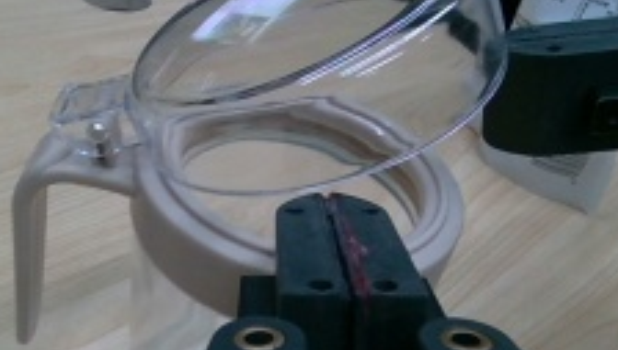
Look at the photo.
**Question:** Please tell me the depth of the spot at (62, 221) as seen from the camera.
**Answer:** ~0.240 m

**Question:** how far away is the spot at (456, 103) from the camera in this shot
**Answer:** ~0.118 m

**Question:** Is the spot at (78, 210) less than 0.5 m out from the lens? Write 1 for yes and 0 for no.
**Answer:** 1

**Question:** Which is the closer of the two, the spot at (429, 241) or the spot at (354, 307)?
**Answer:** the spot at (354, 307)

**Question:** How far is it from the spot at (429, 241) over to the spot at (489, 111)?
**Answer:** ~0.033 m

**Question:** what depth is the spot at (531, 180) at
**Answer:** ~0.339 m

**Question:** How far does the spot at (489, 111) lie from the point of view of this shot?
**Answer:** ~0.130 m

